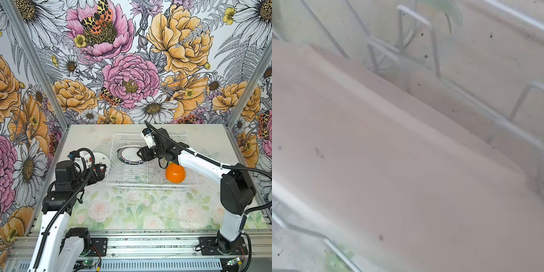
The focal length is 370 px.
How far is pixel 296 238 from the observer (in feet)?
0.874

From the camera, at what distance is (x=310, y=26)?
319 millimetres

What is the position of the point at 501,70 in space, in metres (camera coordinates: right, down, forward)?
(0.067, -0.045, 0.283)

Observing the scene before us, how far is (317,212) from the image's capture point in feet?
0.252

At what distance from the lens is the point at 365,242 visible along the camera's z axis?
0.078 m

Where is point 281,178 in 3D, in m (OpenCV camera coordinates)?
(-0.028, 0.009, 0.078)

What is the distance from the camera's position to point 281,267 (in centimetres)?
26.2

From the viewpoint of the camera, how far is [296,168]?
0.082m

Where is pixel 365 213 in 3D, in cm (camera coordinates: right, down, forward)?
(-1.0, 1.6, 8.2)

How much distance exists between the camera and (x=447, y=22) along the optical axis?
0.301 m

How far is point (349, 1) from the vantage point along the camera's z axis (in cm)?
31.9

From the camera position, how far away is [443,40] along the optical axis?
297 mm
